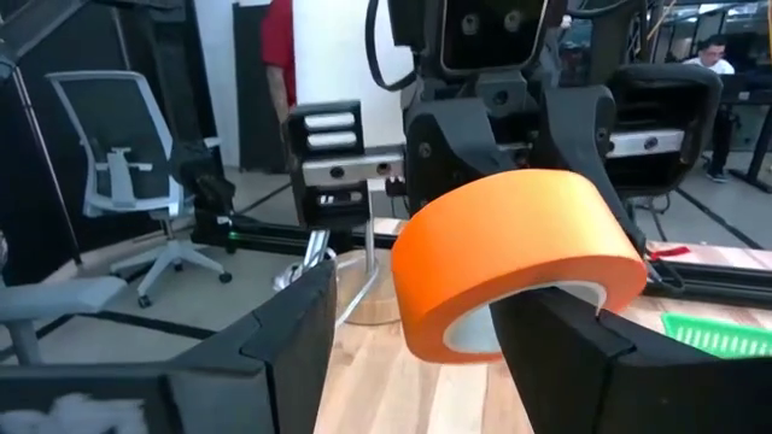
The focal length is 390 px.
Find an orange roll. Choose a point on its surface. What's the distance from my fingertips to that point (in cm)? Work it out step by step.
Where the fingertips would meet: at (420, 283), depth ≈ 10.9 cm
Orange roll: at (521, 233), depth ≈ 8.0 cm
Ahead = object depth - fingertip depth = 8.0 - 10.9 = -2.9 cm
Right of the fingertips ≈ 1.8 cm
Down from the fingertips ≈ -1.5 cm
Straight-line distance = √(ahead² + right² + down²) = √((-2.9)² + 1.8² + (-1.5)²) = 3.7 cm
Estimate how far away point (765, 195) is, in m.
3.166
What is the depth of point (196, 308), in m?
1.917
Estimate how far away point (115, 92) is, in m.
1.559
